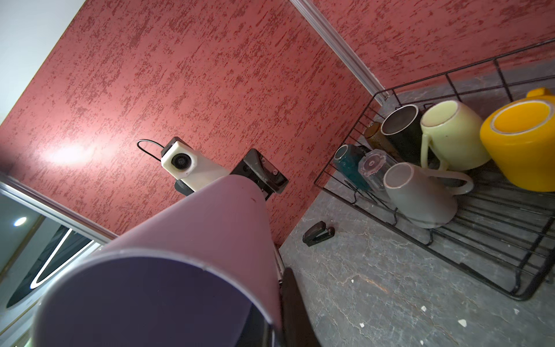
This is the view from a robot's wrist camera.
1. Can you tell how far the point at (x=191, y=40) is from the camera in cm? Tell me briefly.
Roughly 64.4 cm.
2. Which is nearer to us in this shot, the point at (x=479, y=58) or the point at (x=203, y=18)? Answer in a sentence.
The point at (x=479, y=58) is closest.
3. camera distance: the point at (x=378, y=309) less than the point at (x=452, y=30)? Write 1 for yes and 0 for no.
1
4. How long would a straight line from the point at (x=191, y=40) to the point at (x=479, y=58) be in cm? Tell me briefly.
~80.8 cm
